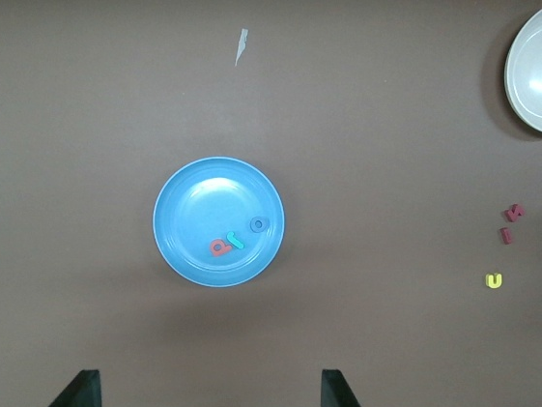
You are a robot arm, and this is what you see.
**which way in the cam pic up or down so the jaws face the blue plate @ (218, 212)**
Move the hand up.

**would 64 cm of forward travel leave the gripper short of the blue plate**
no

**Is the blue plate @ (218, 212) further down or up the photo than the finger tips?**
In the photo, the blue plate @ (218, 212) appears further up.

